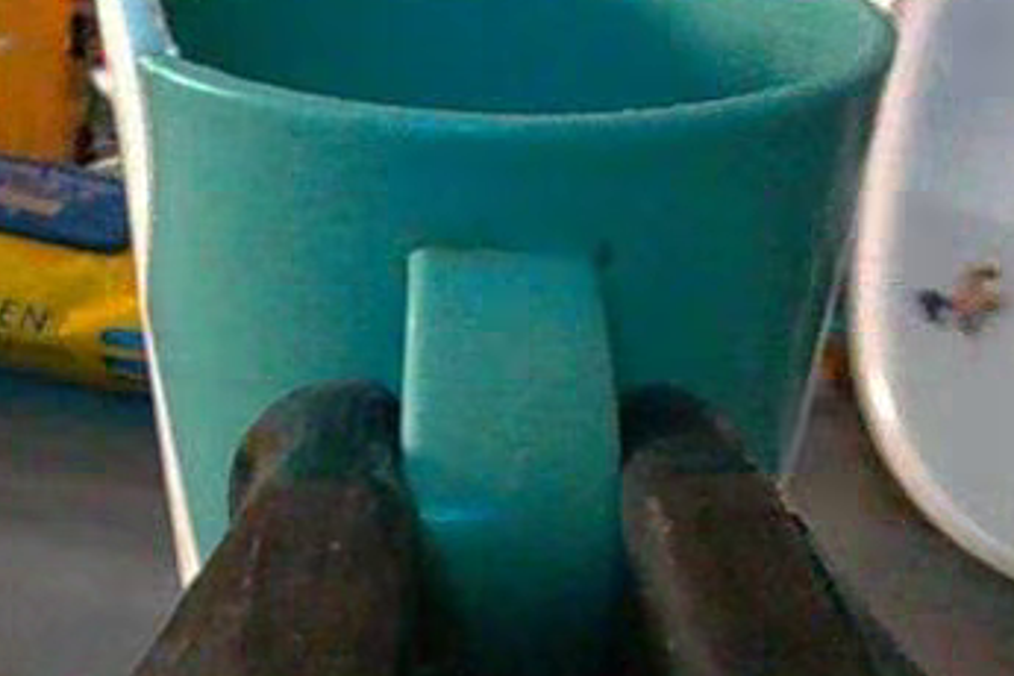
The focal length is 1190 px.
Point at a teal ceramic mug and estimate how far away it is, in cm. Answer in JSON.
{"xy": [515, 177], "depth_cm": 9.2}
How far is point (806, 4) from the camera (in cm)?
14.4
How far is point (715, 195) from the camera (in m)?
0.098
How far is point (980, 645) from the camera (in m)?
0.332
